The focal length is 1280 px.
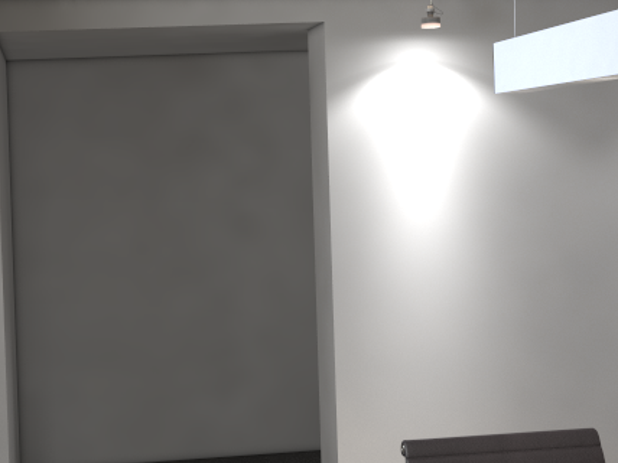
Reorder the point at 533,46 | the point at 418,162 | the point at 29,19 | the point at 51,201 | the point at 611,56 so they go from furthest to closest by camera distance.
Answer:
the point at 51,201
the point at 418,162
the point at 29,19
the point at 533,46
the point at 611,56

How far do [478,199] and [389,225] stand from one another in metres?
0.39

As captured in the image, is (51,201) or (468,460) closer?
(468,460)

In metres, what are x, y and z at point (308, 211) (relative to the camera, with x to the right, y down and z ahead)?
(0.00, -0.10, 6.50)

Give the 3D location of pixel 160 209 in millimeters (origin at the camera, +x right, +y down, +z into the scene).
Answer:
(-738, -109, 6354)

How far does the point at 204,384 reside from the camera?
6.45 meters

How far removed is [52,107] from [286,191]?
1238mm

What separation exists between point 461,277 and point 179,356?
1770 mm

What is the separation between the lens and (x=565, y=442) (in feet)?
9.98

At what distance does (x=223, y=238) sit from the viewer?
6.42 meters

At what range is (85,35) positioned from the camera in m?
5.14

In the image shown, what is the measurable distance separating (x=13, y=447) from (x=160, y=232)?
1371 millimetres

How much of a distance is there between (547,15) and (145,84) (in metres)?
2.08

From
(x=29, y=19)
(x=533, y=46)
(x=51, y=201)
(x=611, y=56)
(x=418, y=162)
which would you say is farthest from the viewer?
(x=51, y=201)

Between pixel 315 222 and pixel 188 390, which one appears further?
pixel 188 390

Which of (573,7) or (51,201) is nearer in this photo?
(573,7)

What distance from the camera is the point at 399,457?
524 cm

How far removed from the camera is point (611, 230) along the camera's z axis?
5371mm

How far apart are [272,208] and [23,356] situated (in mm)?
1429

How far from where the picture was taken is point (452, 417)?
17.3 feet

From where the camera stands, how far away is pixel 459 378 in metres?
5.27

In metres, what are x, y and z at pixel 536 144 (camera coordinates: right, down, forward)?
(0.93, -0.36, 5.29)

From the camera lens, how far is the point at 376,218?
17.0 ft
